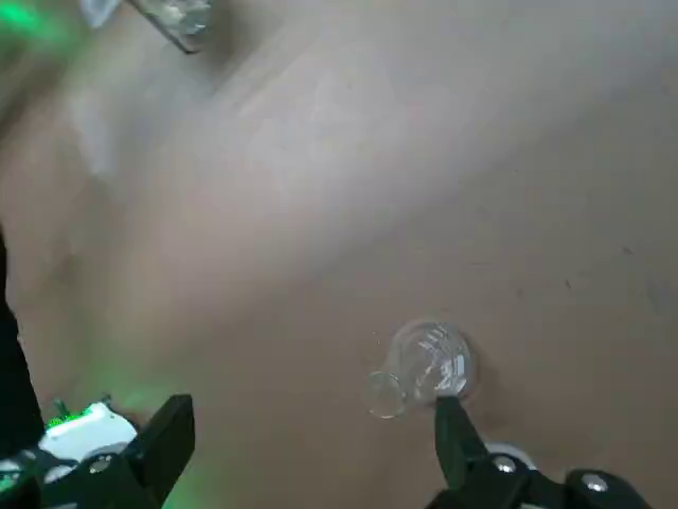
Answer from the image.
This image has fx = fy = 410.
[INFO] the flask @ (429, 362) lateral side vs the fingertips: Right.
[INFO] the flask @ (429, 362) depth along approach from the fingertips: 27.3 centimeters.
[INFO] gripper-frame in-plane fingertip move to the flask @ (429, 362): Right 10.3 centimeters / down 9.1 centimeters.
